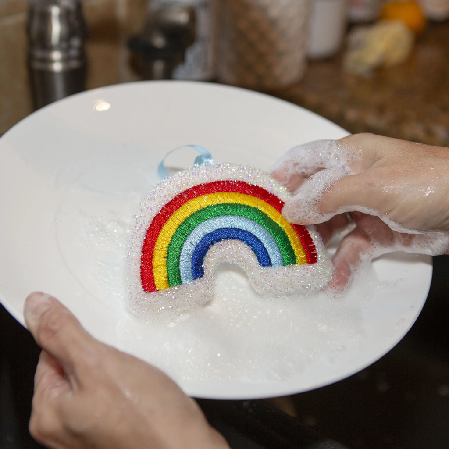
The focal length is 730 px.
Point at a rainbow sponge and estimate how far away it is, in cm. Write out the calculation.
Position in the image: (219, 237)
Endpoints: (130, 244), (315, 233)
Apparent size = √((315 - 130)² + (244 - 233)²) = 185 px
Actual size ≈ 11.2 cm
Depth = focal length × actual size / apparent size = 730 × 11.2 / 185 = 44.2 cm
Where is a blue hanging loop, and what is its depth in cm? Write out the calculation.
Position in the image: (197, 161)
Endpoints: (157, 167), (210, 153)
Apparent size = √((210 - 157)² + (167 - 153)²) = 55 px
Actual size ≈ 3.6 cm
Depth = focal length × actual size / apparent size = 730 × 3.6 / 55 = 47.8 cm
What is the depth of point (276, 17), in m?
0.671
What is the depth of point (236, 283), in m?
0.442
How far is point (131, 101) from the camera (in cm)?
52.2
